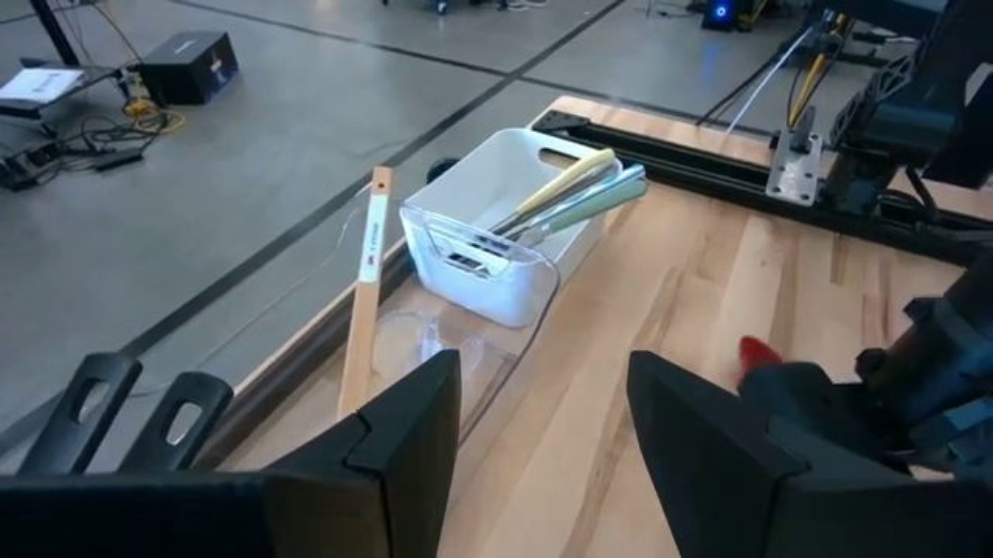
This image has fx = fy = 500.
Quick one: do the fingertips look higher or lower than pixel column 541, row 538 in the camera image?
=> higher
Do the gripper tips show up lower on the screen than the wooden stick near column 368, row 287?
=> yes
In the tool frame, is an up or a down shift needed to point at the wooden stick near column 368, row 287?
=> down
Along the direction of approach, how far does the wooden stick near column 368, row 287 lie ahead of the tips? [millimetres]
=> 233
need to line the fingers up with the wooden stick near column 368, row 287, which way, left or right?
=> left
